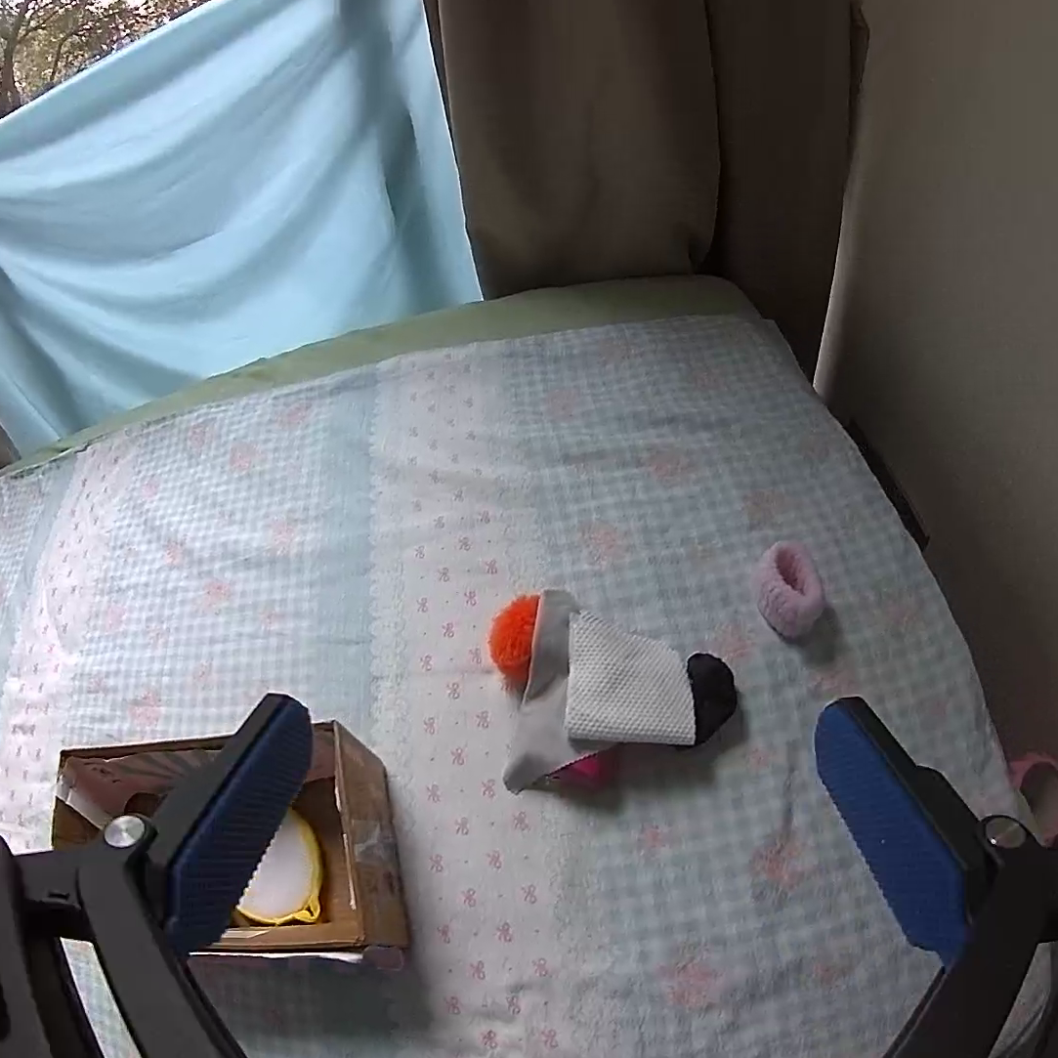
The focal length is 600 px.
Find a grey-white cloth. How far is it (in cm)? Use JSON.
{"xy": [608, 696], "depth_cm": 43.8}
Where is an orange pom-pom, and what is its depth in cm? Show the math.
Pixel: (515, 632)
Edge pixels: (504, 680), (517, 597)
Size in the image = sqrt((517 - 504)^2 + (680 - 597)^2) = 84 px
Physical size: about 7.0 cm
Distance = focal length * physical size / size in the image = 600 * 7.0 / 84 = 50.0 cm
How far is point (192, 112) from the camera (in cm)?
67.7
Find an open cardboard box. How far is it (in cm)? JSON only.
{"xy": [373, 852], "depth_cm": 38.0}
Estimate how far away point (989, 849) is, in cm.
6.0
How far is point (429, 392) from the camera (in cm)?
74.5
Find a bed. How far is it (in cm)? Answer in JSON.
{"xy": [266, 549], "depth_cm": 63.2}
